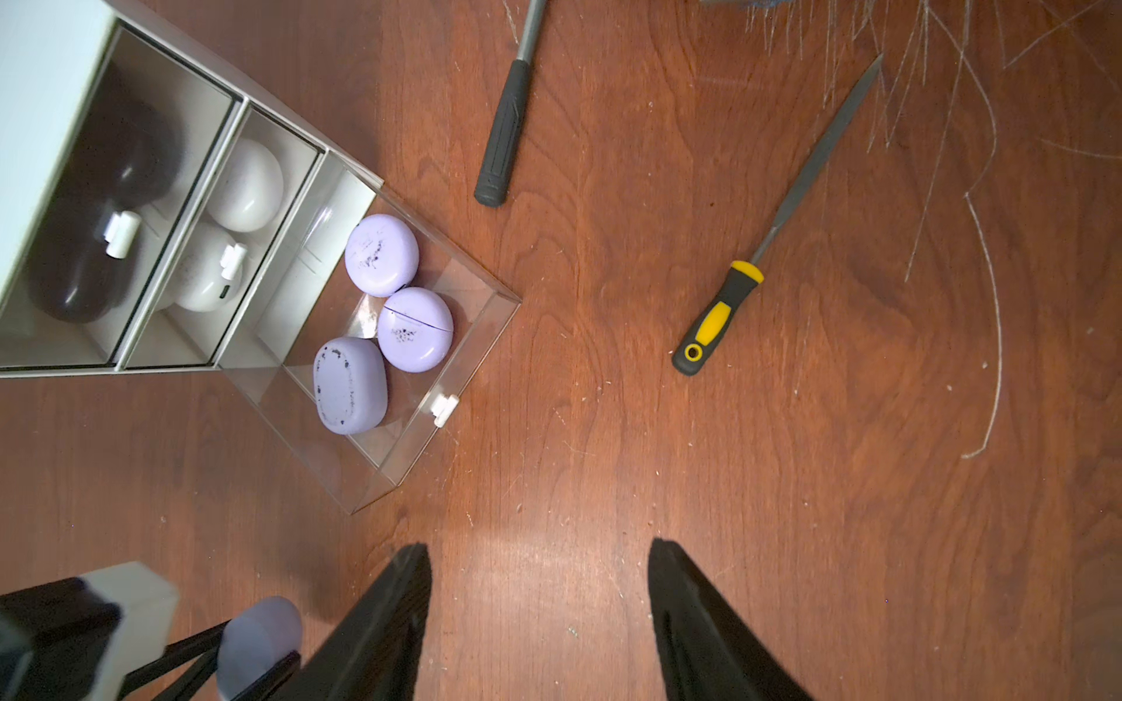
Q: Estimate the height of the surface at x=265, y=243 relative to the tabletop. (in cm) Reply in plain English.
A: Its height is 5.1cm.
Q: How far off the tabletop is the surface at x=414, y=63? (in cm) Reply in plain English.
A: Its height is 0.0cm.
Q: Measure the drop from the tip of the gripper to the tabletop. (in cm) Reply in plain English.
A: The drop is 13.7cm.
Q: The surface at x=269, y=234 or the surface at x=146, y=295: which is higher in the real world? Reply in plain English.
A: The surface at x=146, y=295 is higher.
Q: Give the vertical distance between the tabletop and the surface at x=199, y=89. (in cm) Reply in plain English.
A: It's 10.7cm up.
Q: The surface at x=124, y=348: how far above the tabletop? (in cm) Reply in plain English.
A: Its height is 9.4cm.
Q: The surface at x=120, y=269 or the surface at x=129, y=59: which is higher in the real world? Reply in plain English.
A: It's the surface at x=129, y=59.
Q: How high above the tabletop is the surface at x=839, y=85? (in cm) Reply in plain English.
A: It's 0.0cm up.
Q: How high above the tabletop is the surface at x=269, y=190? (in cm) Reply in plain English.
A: It's 6.2cm up.
